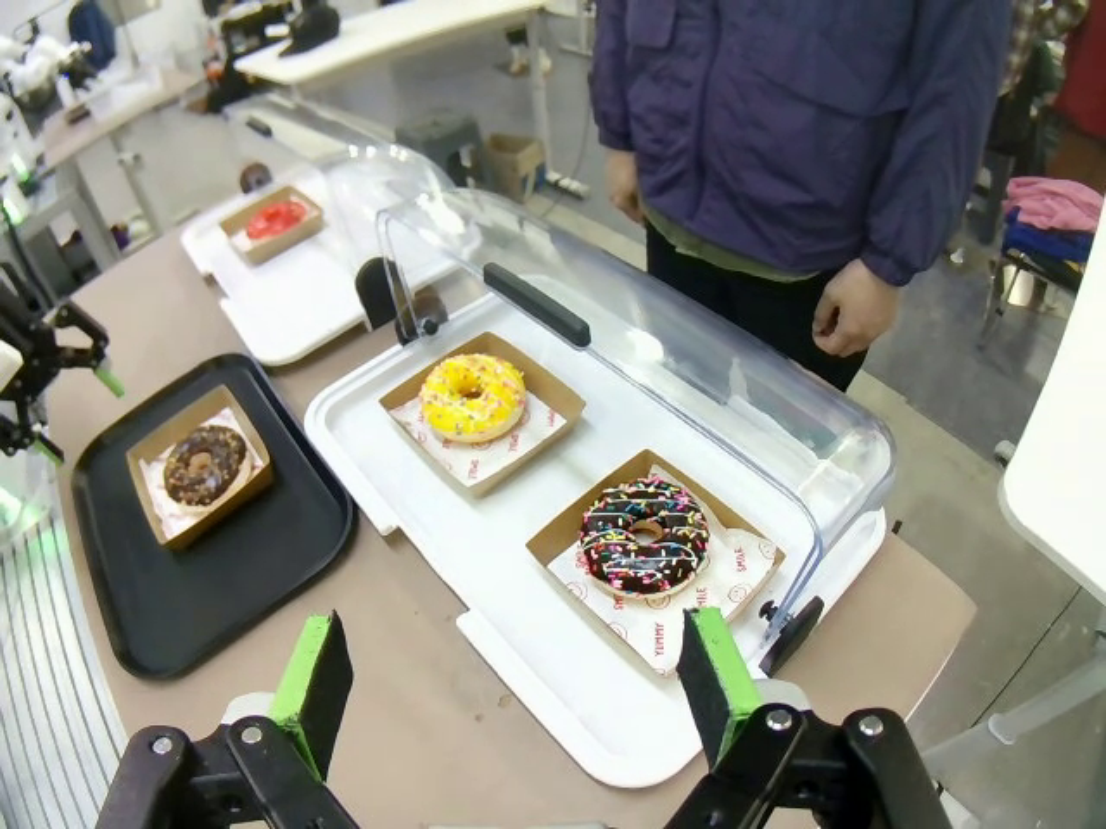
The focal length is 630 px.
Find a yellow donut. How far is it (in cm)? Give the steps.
Position in the image: (474, 392)
Edges: (420, 398), (524, 398)
Apparent size = 524 - 420 = 104 px
Physical size: about 9.2 cm
Distance from the camera = focal length * physical size / apparent size = 630 * 9.2 / 104 = 55.7 cm
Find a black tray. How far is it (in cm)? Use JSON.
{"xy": [175, 608], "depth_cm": 46.5}
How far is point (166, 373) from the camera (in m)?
0.668
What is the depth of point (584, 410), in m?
0.563
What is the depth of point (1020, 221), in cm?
142.7
